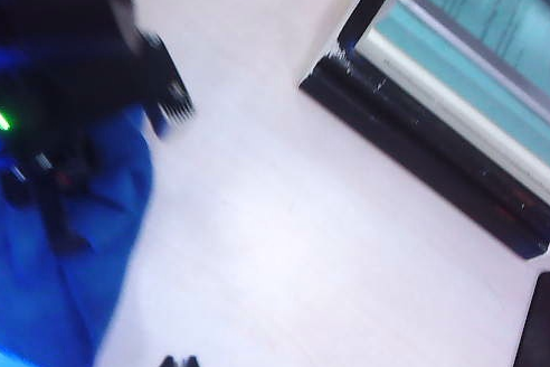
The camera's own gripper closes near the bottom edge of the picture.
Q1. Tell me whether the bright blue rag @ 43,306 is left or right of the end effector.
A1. Left.

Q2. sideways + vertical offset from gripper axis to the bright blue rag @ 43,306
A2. 12.3 centimeters left; 18.9 centimeters down.

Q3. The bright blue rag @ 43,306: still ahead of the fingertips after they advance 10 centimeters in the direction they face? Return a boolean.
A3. True

